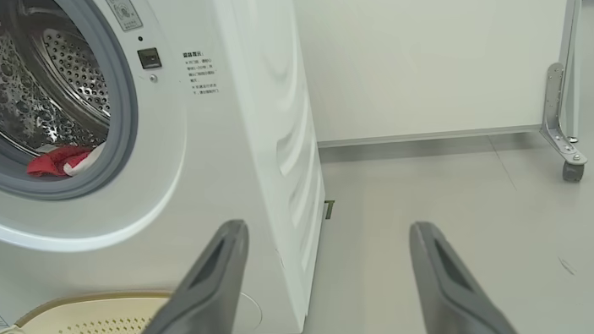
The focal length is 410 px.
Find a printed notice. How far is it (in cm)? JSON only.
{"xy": [198, 62], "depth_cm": 42.7}
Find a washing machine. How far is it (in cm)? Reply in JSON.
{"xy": [78, 12], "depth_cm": 41.9}
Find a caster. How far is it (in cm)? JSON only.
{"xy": [573, 171], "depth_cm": 85.8}
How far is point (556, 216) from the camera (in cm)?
78.9
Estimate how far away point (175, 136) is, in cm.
48.6
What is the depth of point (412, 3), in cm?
91.1
